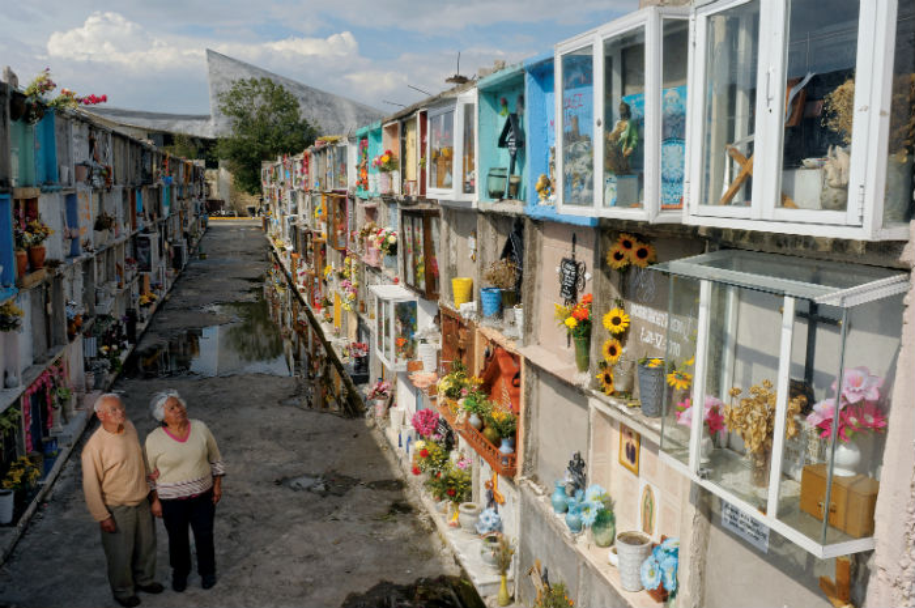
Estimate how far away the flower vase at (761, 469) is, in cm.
527.7
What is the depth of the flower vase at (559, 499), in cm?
909.4
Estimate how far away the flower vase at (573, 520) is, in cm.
860.2
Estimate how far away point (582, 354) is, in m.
8.523
